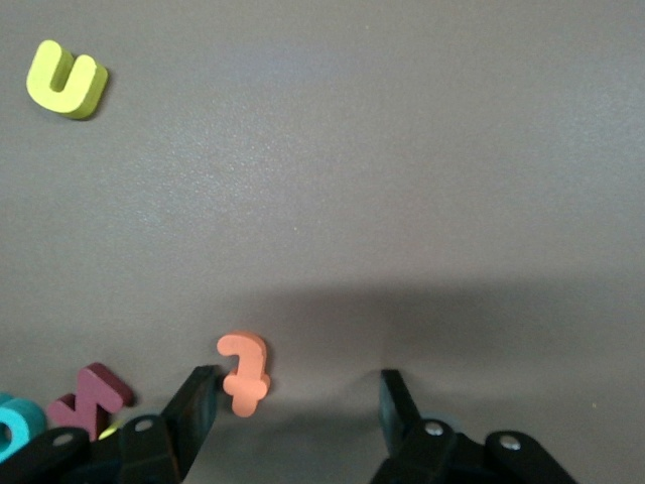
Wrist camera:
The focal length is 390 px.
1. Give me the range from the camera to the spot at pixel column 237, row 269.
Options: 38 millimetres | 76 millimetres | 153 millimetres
153 millimetres
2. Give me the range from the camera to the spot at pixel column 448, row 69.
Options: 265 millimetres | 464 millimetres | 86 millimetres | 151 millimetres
151 millimetres
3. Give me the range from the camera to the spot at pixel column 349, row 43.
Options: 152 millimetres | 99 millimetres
152 millimetres
